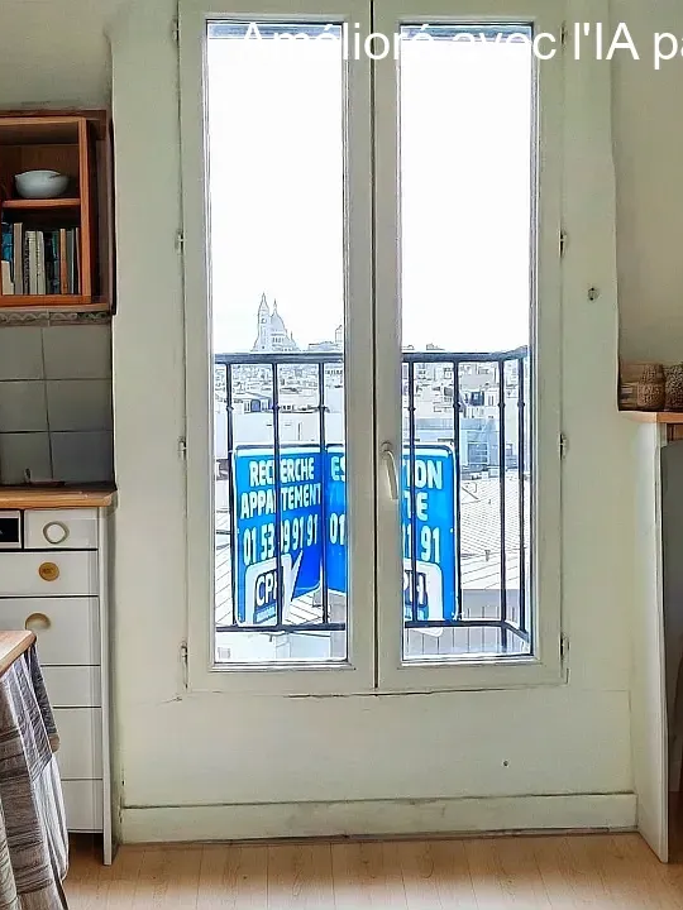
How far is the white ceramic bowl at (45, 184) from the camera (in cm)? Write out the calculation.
Edges: (13, 183), (69, 183)
Physical size ~ 16.0 cm
Apparent size = 69 - 13 = 56 px
Focal length ~ 1080 px
Depth = focal length * physical size / apparent size = 1080 * 16.0 / 56 = 308.6 cm
